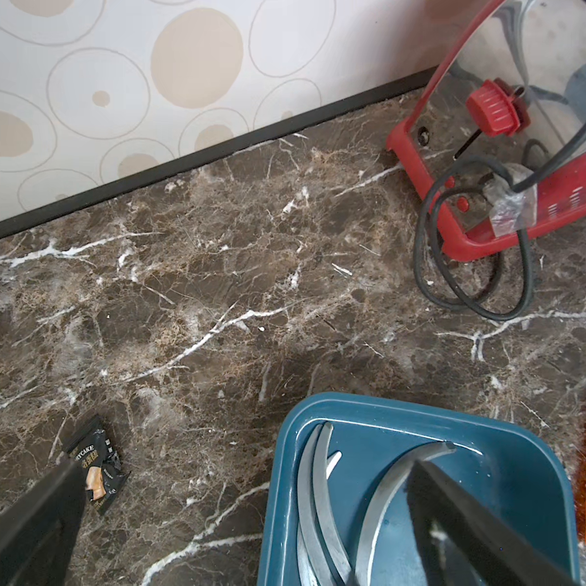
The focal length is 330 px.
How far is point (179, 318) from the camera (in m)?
0.390
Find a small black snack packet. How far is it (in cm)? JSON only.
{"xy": [90, 448], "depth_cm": 33.9}
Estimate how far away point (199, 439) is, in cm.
35.7
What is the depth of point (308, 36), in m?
0.382
